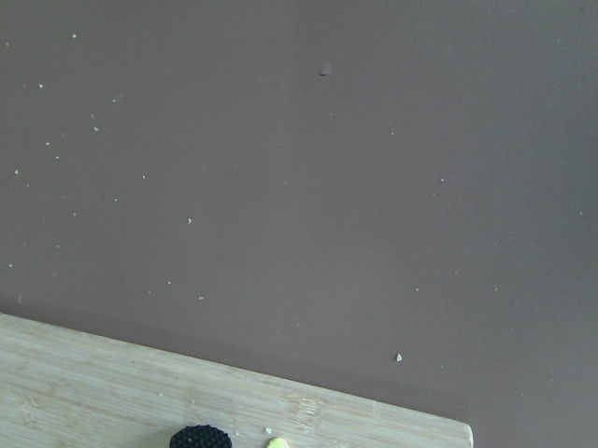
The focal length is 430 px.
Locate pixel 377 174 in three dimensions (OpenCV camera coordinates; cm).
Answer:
(4.1, -2.5, 22.6)

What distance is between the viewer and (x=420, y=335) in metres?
0.23

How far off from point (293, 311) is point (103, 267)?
124mm

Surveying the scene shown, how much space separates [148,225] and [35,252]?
0.279ft

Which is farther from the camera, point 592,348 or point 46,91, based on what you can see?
point 46,91

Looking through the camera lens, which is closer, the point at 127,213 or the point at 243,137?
the point at 243,137

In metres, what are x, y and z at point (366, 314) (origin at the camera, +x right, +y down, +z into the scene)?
(0.036, 0.049, 0.231)

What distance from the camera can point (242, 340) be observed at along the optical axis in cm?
24.8

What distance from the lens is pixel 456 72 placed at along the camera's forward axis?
0.21 metres

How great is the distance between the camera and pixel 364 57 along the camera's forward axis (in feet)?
0.73

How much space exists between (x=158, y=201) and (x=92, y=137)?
0.192ft

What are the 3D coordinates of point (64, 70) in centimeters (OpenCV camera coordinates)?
(-14.6, -9.4, 26.6)

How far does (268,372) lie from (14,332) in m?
0.16

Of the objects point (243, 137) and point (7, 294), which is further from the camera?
point (7, 294)

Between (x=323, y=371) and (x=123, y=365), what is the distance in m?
0.12

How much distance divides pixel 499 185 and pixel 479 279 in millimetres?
48

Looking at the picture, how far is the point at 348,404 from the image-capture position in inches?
8.87

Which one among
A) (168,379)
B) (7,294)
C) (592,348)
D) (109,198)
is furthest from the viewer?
(7,294)

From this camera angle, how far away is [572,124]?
20.4cm

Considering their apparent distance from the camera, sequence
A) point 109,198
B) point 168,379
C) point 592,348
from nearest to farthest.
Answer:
point 592,348 → point 168,379 → point 109,198

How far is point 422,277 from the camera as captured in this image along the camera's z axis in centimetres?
22.4

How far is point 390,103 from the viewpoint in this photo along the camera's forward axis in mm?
222

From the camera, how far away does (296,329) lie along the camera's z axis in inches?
9.46
